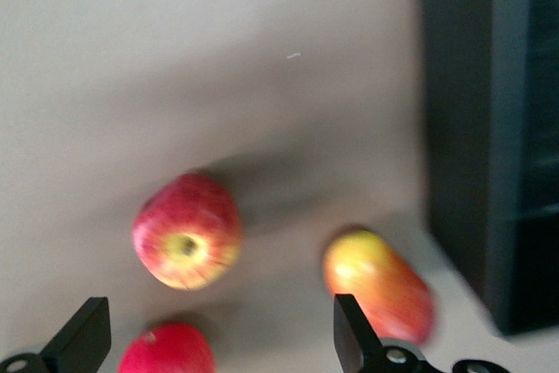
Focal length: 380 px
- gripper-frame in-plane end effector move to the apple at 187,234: 0.03 meters to the left, 0.01 meters up
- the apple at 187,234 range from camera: 0.24 meters
